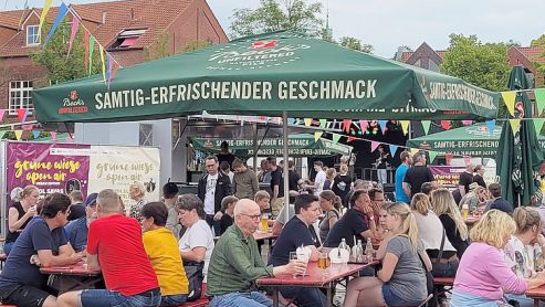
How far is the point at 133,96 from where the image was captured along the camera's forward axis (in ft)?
26.8

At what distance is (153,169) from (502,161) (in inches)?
299

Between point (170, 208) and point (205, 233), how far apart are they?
3.34 metres

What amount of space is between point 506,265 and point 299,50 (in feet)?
9.01

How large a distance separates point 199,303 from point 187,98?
1.83 m

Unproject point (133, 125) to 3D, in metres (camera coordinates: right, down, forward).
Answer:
(-2.81, -0.57, 18.36)

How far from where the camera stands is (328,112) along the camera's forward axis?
7.68m

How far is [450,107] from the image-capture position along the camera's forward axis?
8162 mm

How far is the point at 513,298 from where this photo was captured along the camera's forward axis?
7.58 meters

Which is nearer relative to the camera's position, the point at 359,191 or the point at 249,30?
the point at 359,191

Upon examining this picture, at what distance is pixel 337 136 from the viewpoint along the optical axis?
32.8 meters

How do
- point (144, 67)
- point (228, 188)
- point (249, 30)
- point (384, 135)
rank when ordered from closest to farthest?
point (144, 67)
point (228, 188)
point (384, 135)
point (249, 30)

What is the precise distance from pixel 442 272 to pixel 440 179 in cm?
1549

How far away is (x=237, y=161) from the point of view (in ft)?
49.1

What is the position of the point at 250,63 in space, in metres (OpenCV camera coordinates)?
(-0.20, -0.79, 8.07)

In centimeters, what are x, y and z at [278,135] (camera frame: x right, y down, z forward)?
(14, -49, 2466)

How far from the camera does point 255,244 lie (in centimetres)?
742

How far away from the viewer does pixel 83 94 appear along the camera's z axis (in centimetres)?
851

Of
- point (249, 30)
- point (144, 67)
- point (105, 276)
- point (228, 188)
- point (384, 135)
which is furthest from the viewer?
point (249, 30)

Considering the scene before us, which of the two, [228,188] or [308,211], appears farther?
[228,188]

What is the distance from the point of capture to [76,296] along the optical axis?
740 centimetres

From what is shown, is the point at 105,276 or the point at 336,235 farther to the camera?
the point at 336,235

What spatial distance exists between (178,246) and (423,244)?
8.76 ft
